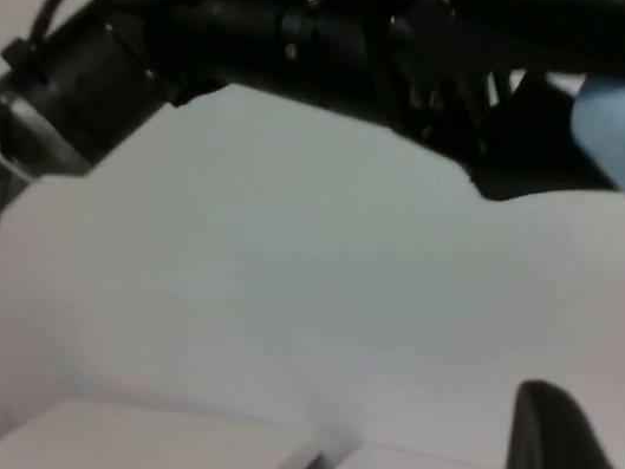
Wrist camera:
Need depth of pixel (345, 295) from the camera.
approximately 31.6 in

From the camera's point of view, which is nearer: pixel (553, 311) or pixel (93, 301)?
pixel (553, 311)

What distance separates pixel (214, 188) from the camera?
approximately 34.2 in

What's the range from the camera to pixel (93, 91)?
approximately 13.2 in

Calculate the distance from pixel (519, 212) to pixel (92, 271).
approximately 26.1 in

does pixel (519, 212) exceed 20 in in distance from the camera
yes

